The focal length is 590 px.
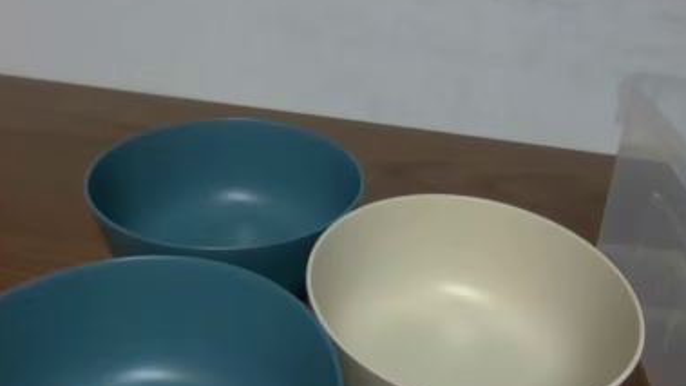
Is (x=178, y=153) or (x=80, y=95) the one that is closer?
(x=178, y=153)

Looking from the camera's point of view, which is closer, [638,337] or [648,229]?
[638,337]

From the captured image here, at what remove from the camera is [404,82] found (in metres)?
0.60

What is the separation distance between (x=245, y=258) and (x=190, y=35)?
1.245 ft

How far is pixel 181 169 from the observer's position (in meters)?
0.44

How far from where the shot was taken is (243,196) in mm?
455

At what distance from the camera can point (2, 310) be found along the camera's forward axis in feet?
0.86

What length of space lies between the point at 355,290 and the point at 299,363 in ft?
0.29

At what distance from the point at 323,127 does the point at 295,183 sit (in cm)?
17.2

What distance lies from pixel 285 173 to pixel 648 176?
250 mm

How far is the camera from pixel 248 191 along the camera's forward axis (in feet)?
1.50

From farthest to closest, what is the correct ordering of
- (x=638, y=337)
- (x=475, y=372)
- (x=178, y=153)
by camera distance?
(x=178, y=153) > (x=475, y=372) > (x=638, y=337)

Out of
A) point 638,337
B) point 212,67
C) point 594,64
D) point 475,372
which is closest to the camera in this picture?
point 638,337

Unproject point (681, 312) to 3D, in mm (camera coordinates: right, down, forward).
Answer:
(167, 59, 278)

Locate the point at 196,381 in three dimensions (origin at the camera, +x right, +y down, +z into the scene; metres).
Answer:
(-0.073, 0.094, 0.295)

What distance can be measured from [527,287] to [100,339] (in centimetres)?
23.9

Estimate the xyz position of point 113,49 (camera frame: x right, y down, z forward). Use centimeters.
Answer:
(-24.1, -15.0, 63.9)

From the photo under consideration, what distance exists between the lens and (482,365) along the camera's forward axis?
0.33 metres

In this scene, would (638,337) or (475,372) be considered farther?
(475,372)

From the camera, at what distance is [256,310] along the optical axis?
0.921 ft

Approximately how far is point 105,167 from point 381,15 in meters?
0.31

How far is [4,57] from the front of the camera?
0.67 meters

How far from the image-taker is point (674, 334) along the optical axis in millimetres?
285
